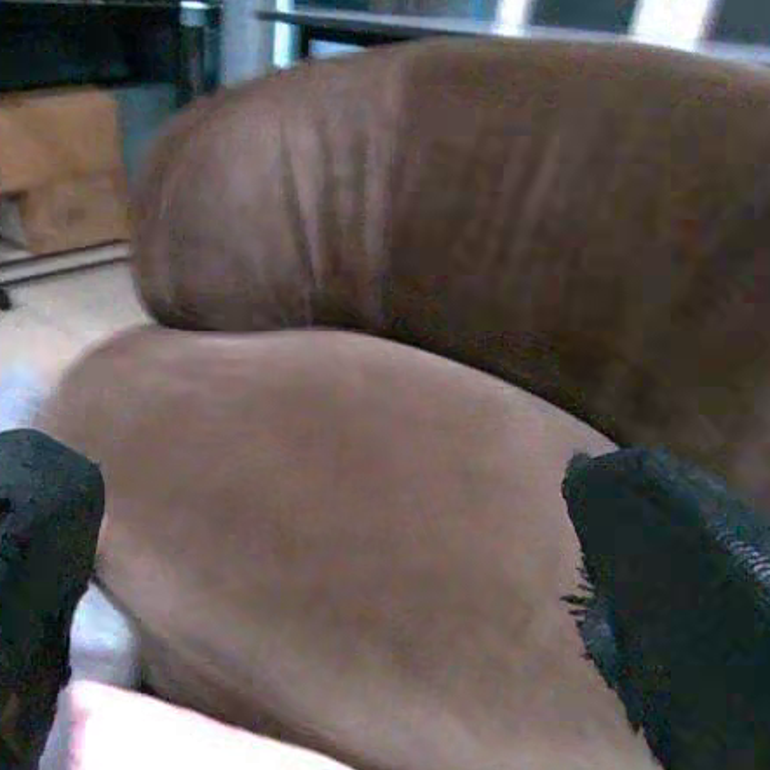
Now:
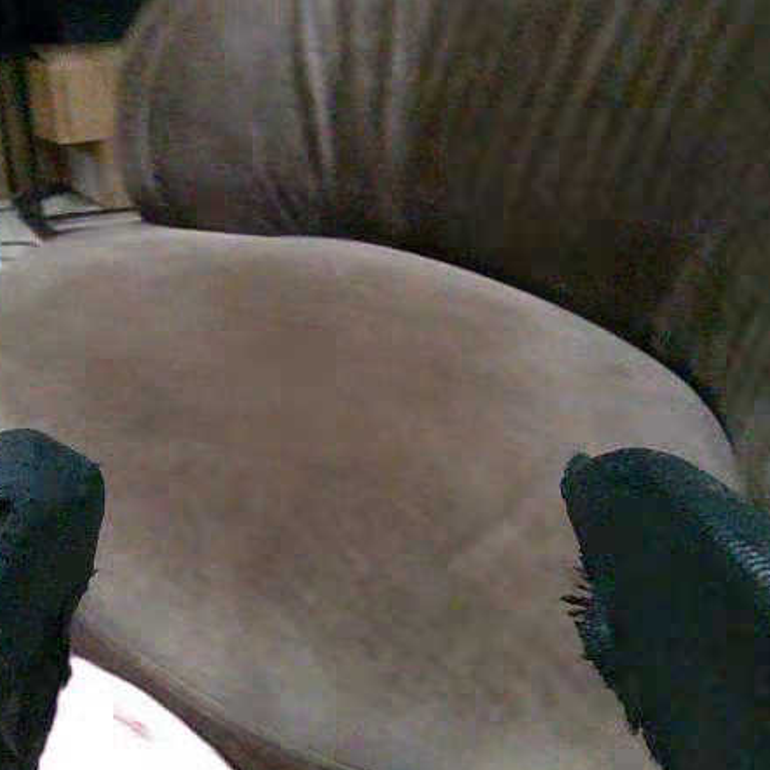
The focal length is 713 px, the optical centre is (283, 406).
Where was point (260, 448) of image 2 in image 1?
[371, 566]
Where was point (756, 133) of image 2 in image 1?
[664, 274]
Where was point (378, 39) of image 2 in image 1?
[355, 168]
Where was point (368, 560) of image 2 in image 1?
[473, 646]
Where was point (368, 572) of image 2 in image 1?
[475, 655]
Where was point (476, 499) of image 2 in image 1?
[527, 588]
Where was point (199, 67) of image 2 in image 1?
[208, 198]
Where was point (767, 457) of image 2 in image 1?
hidden
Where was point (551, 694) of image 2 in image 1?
[606, 723]
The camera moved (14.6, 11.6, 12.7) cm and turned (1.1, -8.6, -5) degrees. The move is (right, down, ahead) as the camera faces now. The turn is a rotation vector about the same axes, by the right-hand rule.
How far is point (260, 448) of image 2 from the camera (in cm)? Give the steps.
Match in image 1: (371, 566)
Lens distortion: small
Without the rotation = (371, 566) rotated by (-1.1, 8.6, 5) degrees = (467, 597)
Disparity in x = 467 − 260 = 207 px
Pixels from centre = 467 − 283 = 184 px
Depth = (focal length × move right − pixels from centre × move ahead) ÷ disparity = (713 × 14.6 − 184 × 12.7) ÷ 207 = (10409.8 − 2336.8) ÷ 207 = 8073 ÷ 207 = 39.0 cm
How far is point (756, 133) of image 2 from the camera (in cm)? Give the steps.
Match in image 1: (664, 274)
Lens distortion: small
Without the rotation = (664, 274) rotated by (-1.1, 8.6, 5) degrees = (824, 317)
Disparity in y = 317 − 133 = 184 px
Pixels from centre = 317 − 406 = -89 px
Depth = (focal length × move down − pixels from centre × move ahead) ÷ disparity = (713 × 11.6 − (-89) × 12.7) ÷ 184 = (8270.8 − (-1130.3)) ÷ 184 = 9401.1 ÷ 184 = 51.1 cm
